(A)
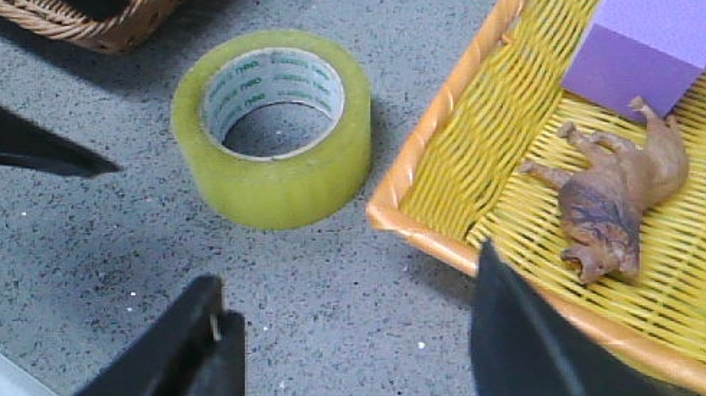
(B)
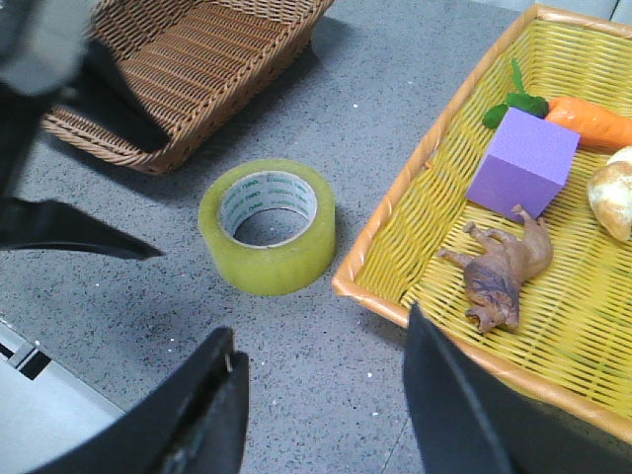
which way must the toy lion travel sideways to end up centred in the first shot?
left
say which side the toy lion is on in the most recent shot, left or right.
right
